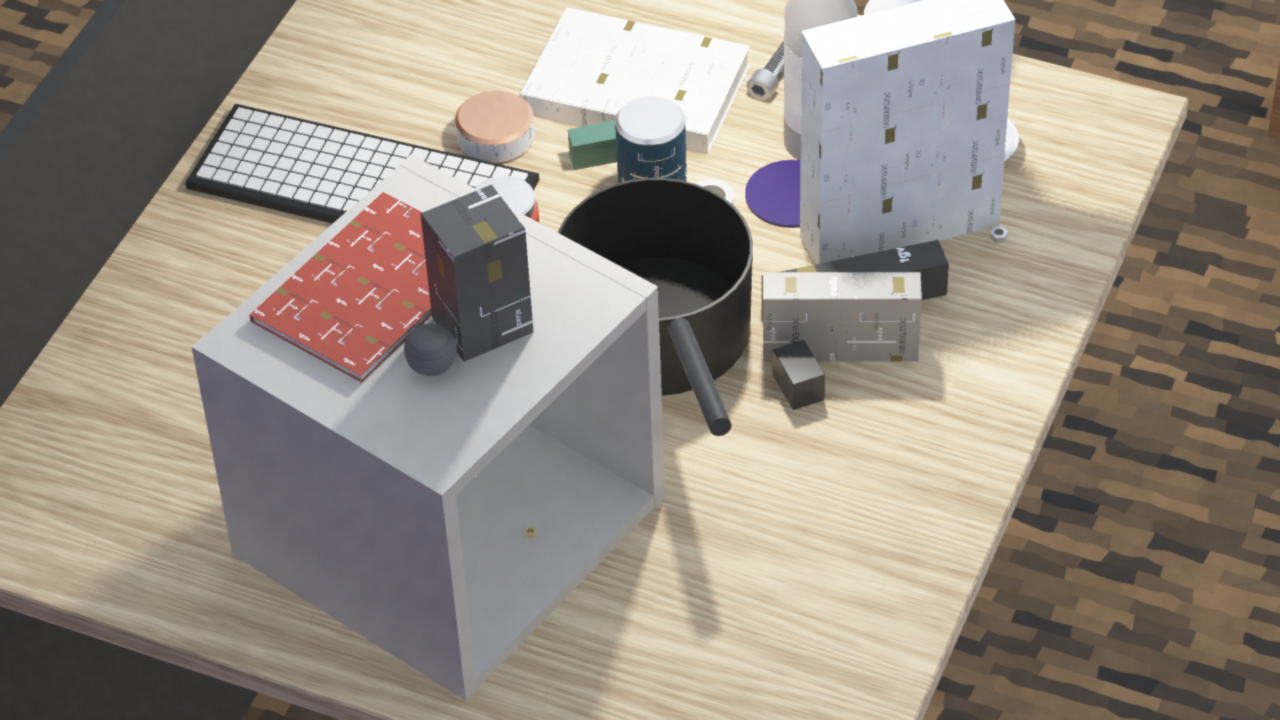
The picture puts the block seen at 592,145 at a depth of 3.43 metres.
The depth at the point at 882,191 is 3.27 metres.
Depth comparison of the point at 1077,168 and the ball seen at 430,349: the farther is the point at 1077,168.
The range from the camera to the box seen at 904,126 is 3.22 metres.
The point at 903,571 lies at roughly 3.06 metres from the camera.
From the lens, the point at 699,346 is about 3.18 metres away.
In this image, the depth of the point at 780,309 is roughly 3.19 metres.
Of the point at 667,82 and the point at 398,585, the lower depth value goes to the point at 398,585.
